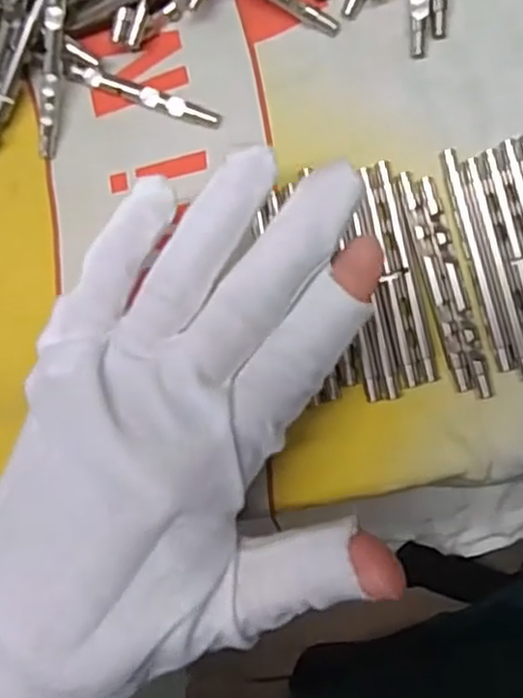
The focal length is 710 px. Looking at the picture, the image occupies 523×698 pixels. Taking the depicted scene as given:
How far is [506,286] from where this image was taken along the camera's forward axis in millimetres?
214

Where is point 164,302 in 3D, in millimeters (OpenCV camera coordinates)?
(-27, -13, 196)

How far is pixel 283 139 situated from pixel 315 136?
0.010m

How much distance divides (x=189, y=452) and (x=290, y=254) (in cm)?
5.7

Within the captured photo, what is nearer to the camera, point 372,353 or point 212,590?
point 212,590

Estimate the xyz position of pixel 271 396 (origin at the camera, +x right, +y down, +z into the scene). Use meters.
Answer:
(0.003, 0.012, 0.190)

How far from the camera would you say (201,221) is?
0.190 m

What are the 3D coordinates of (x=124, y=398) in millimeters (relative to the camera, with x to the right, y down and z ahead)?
(-36, 12, 192)

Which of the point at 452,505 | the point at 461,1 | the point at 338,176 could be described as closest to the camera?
the point at 338,176

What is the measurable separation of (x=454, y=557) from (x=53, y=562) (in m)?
0.189

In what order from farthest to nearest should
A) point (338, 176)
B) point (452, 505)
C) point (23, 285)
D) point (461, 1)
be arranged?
1. point (452, 505)
2. point (23, 285)
3. point (461, 1)
4. point (338, 176)

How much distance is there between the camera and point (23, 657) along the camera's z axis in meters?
0.195

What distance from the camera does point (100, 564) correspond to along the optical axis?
0.191 m

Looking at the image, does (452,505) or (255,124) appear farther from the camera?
(452,505)

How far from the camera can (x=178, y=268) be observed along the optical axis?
0.192 m

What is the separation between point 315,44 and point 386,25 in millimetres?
23

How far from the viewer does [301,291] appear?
19.2 centimetres

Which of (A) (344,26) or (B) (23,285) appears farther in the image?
(B) (23,285)

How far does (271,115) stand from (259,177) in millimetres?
46

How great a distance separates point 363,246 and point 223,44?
8.6 cm

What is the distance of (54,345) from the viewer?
20.3 centimetres

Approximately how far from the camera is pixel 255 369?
193mm

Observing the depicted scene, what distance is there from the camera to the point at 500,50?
20.8 cm
